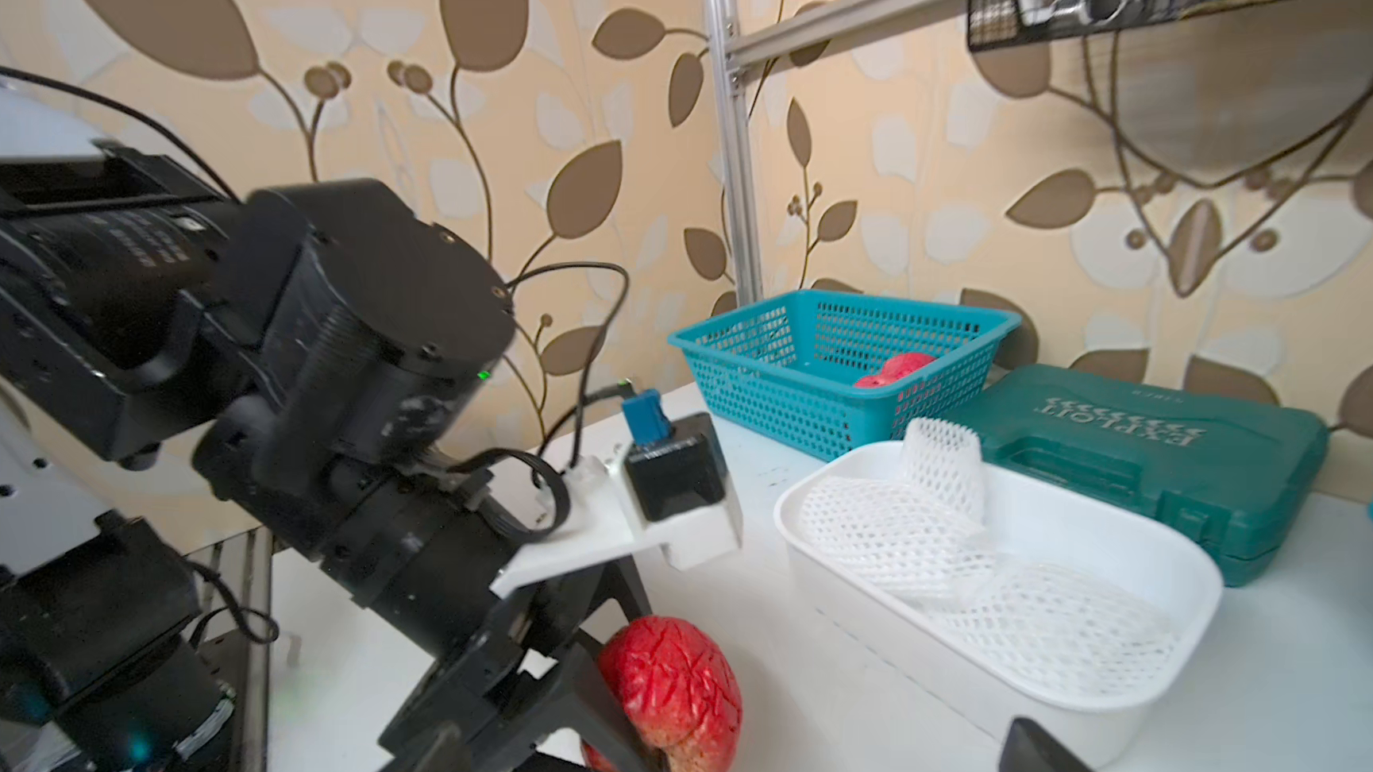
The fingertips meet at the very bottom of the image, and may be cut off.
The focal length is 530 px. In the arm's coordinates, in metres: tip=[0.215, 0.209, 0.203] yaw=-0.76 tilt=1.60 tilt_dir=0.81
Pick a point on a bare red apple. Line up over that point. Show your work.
Bare red apple: at (667, 672)
Where the gripper would land: below the picture
Error right in the picture ≈ -0.036 m
Error up in the picture ≈ 0.097 m
Picture right, in the arm's axes = (cos(yaw), sin(yaw)) = (cos(-0.76), sin(-0.76)) = (0.725, -0.689)
Picture up, in the arm's axes = (-sin(yaw), cos(yaw)) = (0.689, 0.725)
Move = error right × picture right + error up × picture up = -0.036 × (0.725, -0.689) + 0.097 × (0.689, 0.725) = (0.041, 0.095) m
New position = tip + move = (0.215, 0.209) + (0.041, 0.095) = (0.256, 0.304) m
Distance to move = √(0.041² + 0.095²) = 0.103 m
Lined up to begin with (within 0.02 m)? 0.103 ≥ 0.02, so no
